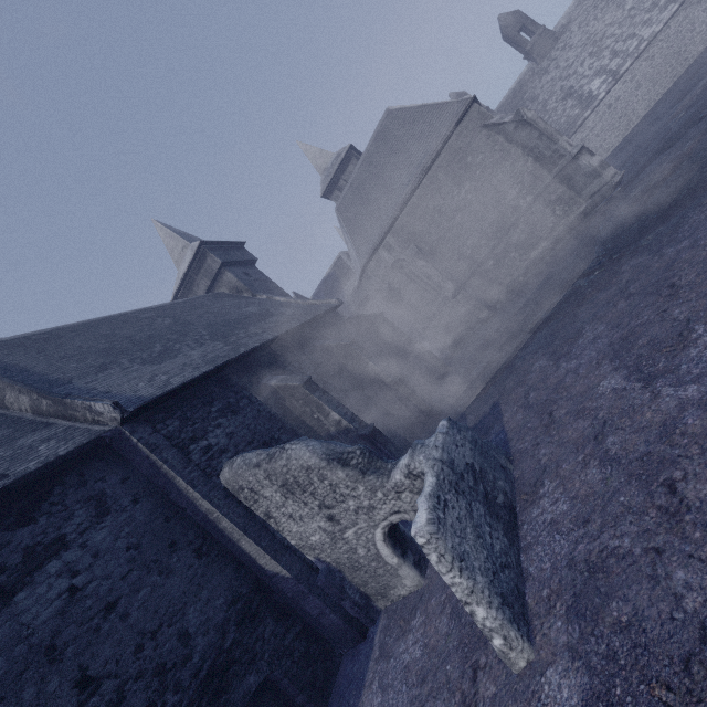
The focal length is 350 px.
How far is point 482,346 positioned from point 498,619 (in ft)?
44.9

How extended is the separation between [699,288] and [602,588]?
533 centimetres

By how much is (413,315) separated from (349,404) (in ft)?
32.2

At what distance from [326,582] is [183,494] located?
3.60 m

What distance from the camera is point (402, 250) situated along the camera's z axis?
68.2 feet

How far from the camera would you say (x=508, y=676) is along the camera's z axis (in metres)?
4.11

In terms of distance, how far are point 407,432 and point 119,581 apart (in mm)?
10230

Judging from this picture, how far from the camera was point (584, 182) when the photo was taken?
51.3 feet

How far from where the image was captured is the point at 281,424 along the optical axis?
34.6 ft

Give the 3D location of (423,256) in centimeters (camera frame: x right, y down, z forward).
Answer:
(384, -529, 1936)

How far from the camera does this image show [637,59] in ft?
73.4

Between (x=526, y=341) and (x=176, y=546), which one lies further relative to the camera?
(x=526, y=341)

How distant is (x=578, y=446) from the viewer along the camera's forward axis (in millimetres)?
5875

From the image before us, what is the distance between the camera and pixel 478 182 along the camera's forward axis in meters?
17.8

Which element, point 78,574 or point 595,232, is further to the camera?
point 595,232

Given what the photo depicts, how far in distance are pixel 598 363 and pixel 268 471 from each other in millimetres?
7037

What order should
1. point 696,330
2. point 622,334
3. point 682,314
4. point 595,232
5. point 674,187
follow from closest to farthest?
point 696,330 < point 682,314 < point 622,334 < point 674,187 < point 595,232

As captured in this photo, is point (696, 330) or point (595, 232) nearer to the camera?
point (696, 330)

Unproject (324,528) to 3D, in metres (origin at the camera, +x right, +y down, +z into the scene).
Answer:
(-0.61, 3.65, 7.38)

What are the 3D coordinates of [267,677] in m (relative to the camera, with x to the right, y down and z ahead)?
(-1.67, 6.32, 6.89)

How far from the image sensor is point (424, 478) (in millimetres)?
5641

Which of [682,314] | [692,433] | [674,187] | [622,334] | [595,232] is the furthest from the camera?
[595,232]

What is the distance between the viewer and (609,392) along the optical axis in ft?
20.3
